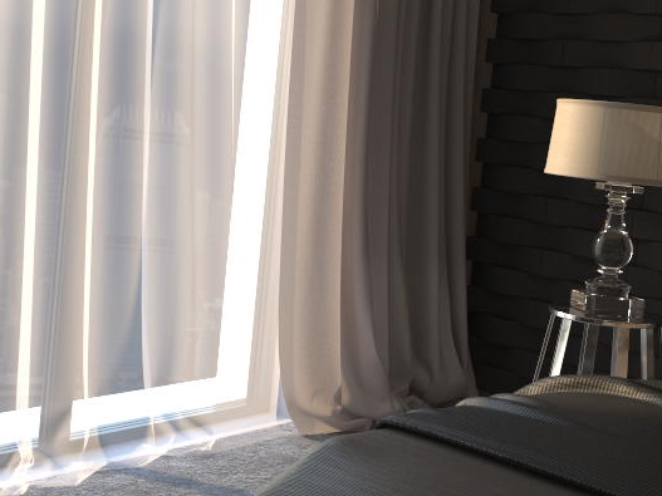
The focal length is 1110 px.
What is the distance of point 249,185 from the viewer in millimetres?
3745

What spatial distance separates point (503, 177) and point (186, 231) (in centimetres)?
136

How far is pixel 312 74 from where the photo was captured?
3.81m

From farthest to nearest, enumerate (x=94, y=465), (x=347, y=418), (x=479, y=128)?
(x=479, y=128) > (x=347, y=418) > (x=94, y=465)

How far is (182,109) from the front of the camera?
343cm

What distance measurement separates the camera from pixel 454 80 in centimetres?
434

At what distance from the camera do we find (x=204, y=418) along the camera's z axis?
3771 mm

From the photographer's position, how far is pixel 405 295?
13.6ft

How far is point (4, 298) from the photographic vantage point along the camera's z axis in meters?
3.09

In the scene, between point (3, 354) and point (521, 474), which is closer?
point (521, 474)

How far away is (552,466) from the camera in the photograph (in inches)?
66.1

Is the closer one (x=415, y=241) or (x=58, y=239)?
(x=58, y=239)

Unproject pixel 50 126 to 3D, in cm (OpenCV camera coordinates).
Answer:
(-75, -34, 317)

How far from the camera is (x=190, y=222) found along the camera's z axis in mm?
3526

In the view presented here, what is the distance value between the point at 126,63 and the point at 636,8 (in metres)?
1.77

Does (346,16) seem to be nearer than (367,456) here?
No

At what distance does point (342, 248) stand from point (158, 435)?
91 cm

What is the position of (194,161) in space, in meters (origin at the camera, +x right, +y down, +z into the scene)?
(-0.42, -0.27, 3.54)

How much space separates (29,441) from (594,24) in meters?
2.33

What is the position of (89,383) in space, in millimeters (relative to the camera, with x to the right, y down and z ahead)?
(-697, 395, 3429)

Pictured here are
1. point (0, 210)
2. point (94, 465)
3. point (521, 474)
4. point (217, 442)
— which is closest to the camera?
point (521, 474)

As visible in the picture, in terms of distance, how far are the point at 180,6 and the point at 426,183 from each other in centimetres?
125

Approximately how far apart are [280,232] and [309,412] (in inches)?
25.8
